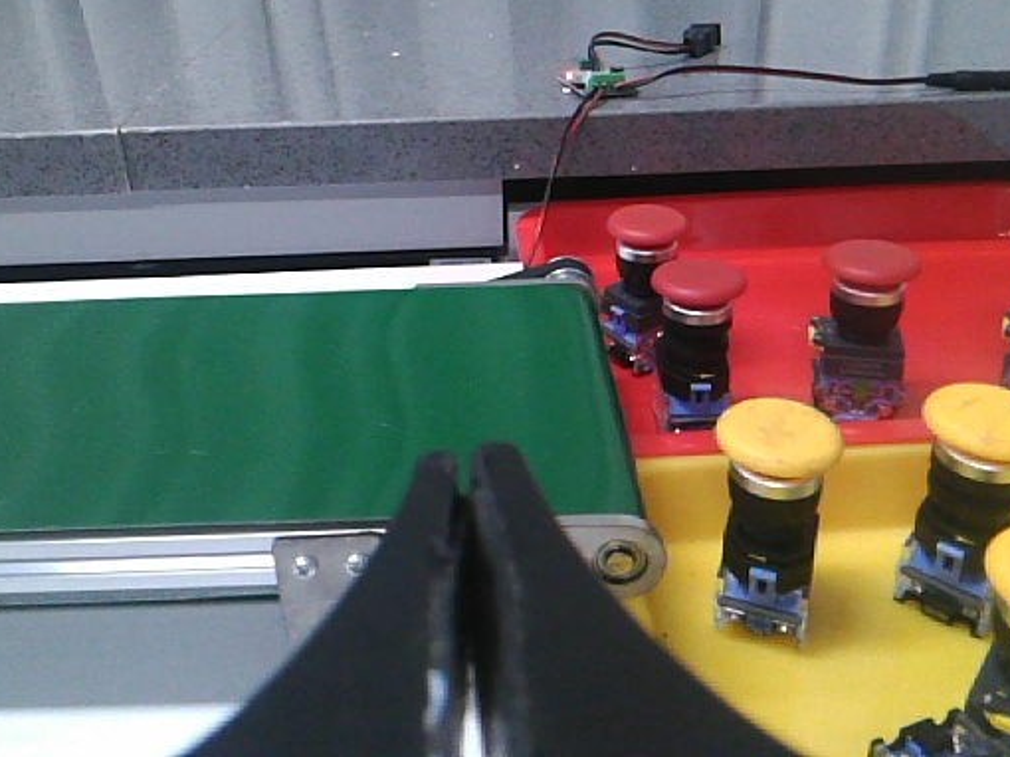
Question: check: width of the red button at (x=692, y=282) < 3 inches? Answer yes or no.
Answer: yes

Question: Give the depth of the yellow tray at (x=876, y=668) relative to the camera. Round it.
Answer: 12 inches

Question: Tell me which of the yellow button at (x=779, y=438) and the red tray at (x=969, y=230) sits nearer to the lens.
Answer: the yellow button

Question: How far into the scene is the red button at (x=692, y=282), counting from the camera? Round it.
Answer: 16 inches

